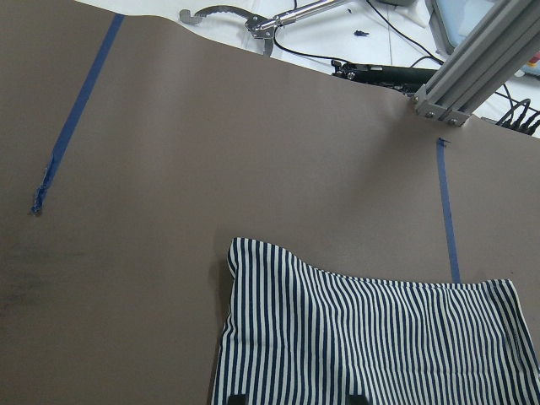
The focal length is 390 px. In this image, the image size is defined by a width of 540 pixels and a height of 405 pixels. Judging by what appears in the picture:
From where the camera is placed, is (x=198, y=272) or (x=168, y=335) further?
(x=198, y=272)

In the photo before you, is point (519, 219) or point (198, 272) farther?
point (519, 219)

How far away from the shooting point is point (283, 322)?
0.33 m

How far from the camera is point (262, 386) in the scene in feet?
1.00

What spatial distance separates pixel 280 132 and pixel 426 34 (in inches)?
20.78

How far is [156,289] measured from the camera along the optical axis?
318 mm

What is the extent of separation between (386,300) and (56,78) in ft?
1.25

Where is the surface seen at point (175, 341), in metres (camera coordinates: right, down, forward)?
(-0.073, 0.106, 0.304)

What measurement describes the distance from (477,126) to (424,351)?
0.32 meters

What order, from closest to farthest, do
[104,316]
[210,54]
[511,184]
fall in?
1. [104,316]
2. [210,54]
3. [511,184]

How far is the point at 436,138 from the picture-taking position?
488 millimetres

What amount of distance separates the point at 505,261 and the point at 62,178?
455mm

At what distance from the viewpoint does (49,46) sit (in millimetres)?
397

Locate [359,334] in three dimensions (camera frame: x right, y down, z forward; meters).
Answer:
(0.077, 0.113, 0.340)

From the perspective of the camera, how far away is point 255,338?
31.7 cm

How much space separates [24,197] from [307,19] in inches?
22.15

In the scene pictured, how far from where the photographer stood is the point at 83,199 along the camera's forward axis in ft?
1.10

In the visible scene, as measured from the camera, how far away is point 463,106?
1.568 ft

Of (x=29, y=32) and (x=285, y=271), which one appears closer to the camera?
(x=285, y=271)

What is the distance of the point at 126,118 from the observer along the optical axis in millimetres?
383

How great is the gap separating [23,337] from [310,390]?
217 millimetres

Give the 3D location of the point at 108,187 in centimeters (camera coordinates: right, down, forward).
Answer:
(-14.3, -1.5, 34.6)

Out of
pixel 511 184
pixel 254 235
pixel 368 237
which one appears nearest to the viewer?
pixel 254 235
